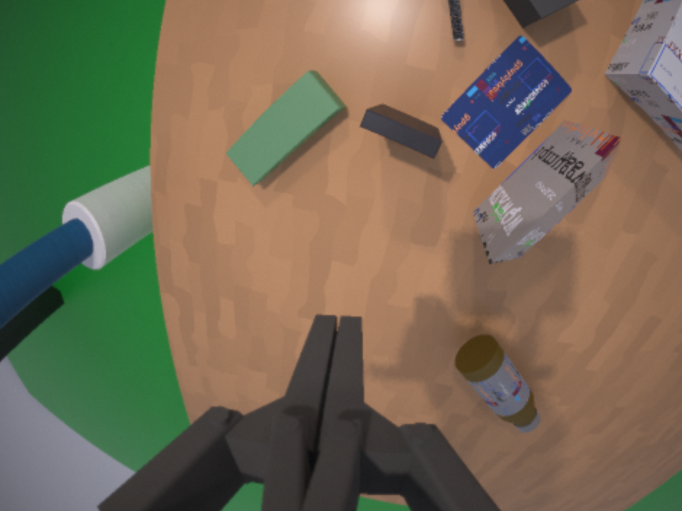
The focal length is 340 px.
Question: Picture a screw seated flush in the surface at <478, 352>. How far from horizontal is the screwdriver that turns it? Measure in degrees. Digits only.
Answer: 0

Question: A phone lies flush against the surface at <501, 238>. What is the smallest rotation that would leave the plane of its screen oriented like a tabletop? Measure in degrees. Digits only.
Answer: 90

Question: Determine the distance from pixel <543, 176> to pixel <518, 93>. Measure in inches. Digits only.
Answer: 2.6

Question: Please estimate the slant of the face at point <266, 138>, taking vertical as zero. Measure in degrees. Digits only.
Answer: 90

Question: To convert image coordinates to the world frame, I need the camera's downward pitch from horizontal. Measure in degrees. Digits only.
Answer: 59

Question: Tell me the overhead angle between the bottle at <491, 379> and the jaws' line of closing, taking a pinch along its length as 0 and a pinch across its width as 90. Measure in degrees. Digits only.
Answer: 49

